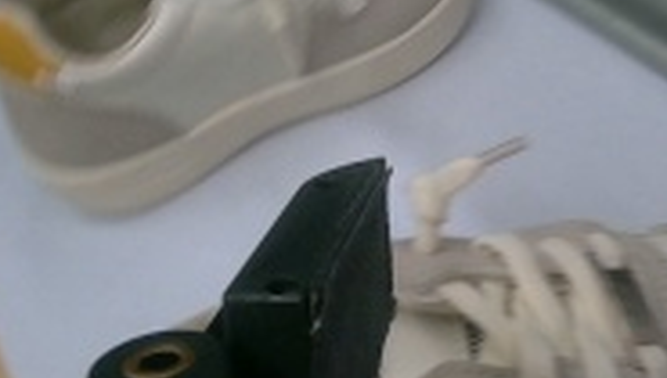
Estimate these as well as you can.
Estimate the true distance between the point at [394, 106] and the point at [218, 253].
~7.7 centimeters
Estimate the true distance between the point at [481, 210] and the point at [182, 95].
~9.5 centimeters
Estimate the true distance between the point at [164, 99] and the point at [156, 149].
~2.0 centimeters
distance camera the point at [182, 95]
~24.4 centimeters
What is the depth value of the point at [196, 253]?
~25.3 centimeters
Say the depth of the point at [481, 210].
~23.5 centimeters
